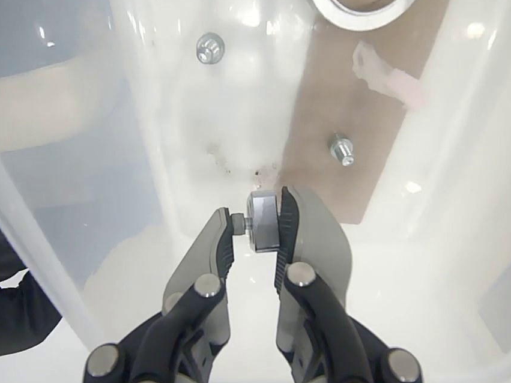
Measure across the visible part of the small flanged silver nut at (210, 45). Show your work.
Real size ~ 1.4 cm
Endpoints: (210, 32), (210, 64)
Apparent size = 64 - 32 = 32 px
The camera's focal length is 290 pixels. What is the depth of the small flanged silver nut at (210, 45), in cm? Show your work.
Depth = focal length * real size / apparent size = 290 * 1.4 / 32 = 12.7 cm
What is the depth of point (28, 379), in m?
1.943
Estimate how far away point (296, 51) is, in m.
0.135
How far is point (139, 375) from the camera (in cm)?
6.4
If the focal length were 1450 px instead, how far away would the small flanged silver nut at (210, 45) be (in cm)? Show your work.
Depth = focal length * real size / apparent size = 1450 * 1.4 / 32 = 63.4 cm
